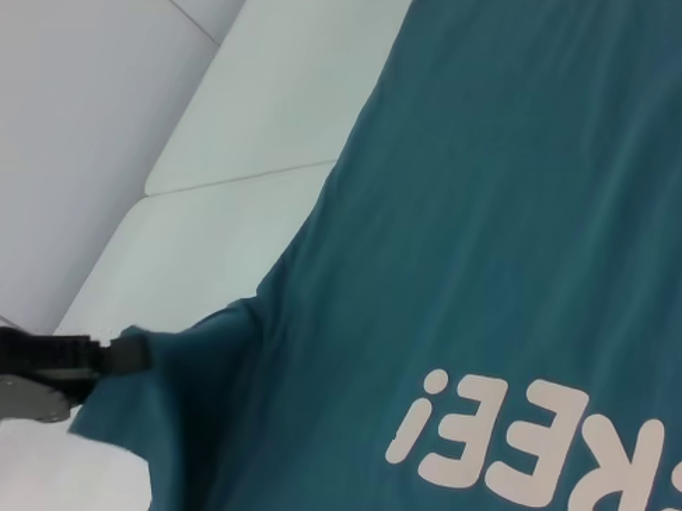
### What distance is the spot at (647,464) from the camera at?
0.32m

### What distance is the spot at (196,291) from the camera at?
0.65m

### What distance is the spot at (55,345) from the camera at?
0.45m

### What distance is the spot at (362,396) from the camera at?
0.45m

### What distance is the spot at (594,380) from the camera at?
0.36m

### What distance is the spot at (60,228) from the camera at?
0.84m

